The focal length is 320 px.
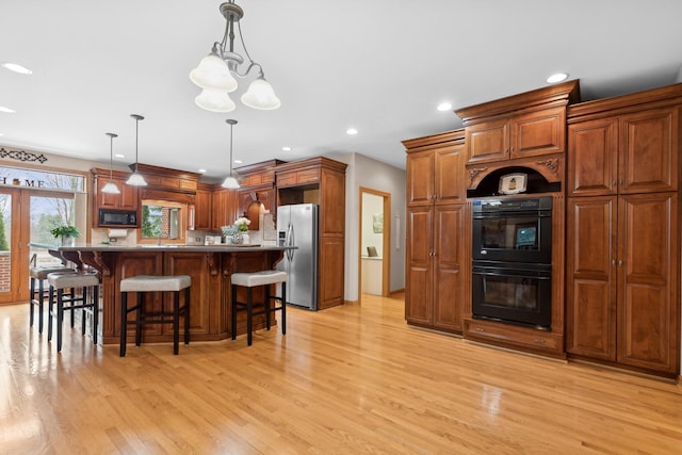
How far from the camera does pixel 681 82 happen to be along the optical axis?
263 cm

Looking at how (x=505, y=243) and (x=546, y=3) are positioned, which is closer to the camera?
(x=546, y=3)

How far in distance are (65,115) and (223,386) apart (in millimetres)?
3738

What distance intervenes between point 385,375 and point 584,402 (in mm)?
1418

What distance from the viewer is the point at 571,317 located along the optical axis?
9.82 feet

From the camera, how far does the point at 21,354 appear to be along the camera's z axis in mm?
3027

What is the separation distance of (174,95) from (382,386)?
11.1 feet

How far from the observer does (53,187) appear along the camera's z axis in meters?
5.62

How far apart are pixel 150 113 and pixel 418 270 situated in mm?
3721

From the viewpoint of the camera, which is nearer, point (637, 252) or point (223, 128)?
point (637, 252)

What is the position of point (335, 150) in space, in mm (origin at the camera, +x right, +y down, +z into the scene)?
(-98, -1281, 5383)

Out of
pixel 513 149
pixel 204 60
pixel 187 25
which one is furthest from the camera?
pixel 513 149

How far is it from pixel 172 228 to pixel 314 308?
4.03 metres

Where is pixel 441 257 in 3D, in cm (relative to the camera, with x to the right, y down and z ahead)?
(120, 36, 384)

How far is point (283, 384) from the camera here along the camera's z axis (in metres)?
2.51

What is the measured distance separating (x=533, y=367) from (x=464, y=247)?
131 centimetres

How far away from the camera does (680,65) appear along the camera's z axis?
8.51 feet

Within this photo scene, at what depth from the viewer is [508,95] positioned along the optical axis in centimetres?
315

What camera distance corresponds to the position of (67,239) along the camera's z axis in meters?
4.84

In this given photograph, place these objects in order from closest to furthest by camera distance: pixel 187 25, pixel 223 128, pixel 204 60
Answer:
1. pixel 204 60
2. pixel 187 25
3. pixel 223 128

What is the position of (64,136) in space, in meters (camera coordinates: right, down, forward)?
(-3.98, -1.30, 4.64)

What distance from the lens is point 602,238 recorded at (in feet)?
9.44
